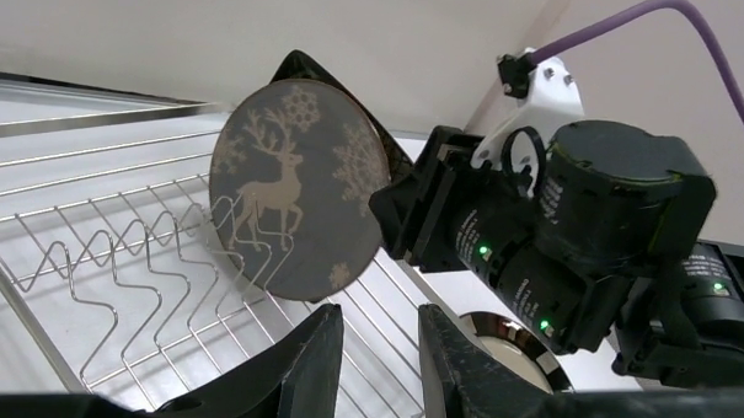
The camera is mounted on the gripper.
How far is the plate located at (299, 165) from my fingertips?
(A) 2.5 inches
(B) 7.6 inches
(C) 13.5 inches
(D) 4.3 inches
Answer: C
